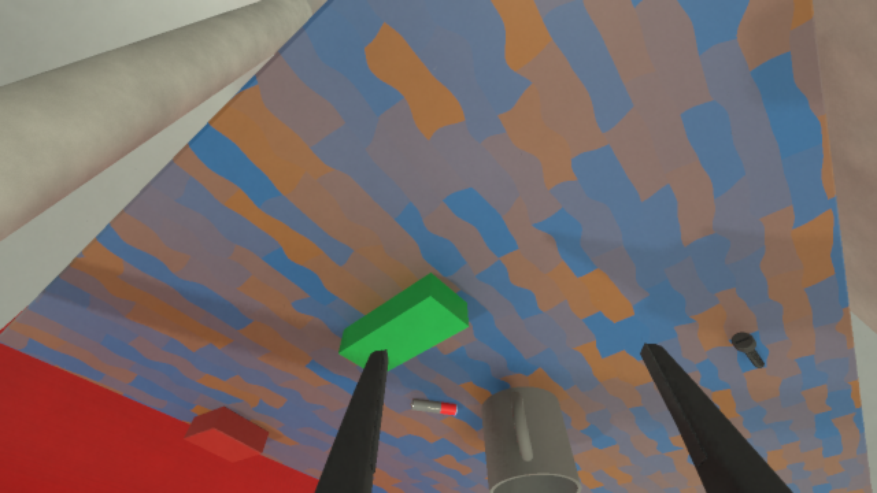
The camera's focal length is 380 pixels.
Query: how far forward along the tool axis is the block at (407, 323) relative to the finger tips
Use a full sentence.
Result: The remaining forward travel before the fingers are even with the block at (407, 323) is 9.9 cm.
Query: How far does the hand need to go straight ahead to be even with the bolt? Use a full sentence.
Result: Only counting the approach direction, the bolt is forward of the fingertip plane by 11.0 cm.
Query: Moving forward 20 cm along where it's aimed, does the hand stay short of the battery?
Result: no
